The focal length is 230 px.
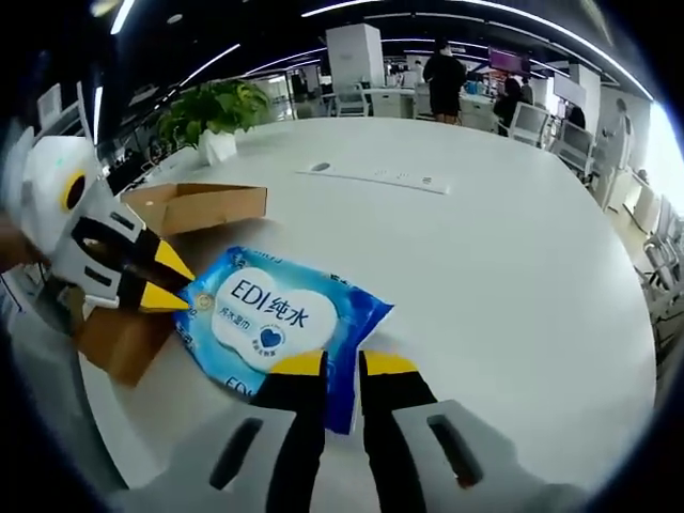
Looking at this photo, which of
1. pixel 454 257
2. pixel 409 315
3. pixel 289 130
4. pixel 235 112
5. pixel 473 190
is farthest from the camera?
pixel 289 130

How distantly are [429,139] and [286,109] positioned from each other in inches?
208.58

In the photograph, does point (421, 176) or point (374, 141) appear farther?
point (374, 141)

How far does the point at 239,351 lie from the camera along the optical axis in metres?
0.136

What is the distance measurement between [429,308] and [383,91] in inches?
120.53

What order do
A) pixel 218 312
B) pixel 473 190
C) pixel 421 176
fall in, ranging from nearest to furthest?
pixel 218 312 < pixel 473 190 < pixel 421 176

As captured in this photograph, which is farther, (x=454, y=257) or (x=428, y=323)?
(x=454, y=257)

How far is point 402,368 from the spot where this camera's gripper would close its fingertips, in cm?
4.6

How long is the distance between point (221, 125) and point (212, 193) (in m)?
0.499

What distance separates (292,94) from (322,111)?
4.505ft

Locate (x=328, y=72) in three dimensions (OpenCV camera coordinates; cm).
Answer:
(-34.0, -438.4, 416.2)

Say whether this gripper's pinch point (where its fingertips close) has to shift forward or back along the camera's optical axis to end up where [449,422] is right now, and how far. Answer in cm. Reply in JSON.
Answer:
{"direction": "back", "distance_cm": 8.2}

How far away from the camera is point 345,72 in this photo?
3.962 meters

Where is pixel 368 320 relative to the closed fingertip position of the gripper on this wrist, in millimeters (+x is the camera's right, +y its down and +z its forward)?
(6, -10, 19)

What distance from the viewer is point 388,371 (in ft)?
0.271

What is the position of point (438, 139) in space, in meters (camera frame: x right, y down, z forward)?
(0.274, -0.324, 0.544)

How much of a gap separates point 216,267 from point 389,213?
0.721 feet

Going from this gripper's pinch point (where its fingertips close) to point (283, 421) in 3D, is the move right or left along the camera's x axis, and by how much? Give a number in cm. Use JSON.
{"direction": "left", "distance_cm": 2.8}

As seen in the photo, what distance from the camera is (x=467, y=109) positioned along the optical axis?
1932 mm

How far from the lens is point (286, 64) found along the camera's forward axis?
4.237 meters

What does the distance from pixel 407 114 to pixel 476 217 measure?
9.761 ft

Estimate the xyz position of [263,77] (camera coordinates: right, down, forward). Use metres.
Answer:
(-2.160, -4.787, 4.481)

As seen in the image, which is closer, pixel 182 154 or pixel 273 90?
pixel 182 154

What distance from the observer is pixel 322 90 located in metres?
4.491

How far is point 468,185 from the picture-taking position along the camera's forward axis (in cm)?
33.4

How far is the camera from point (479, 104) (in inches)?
71.85

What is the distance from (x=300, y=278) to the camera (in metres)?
0.176
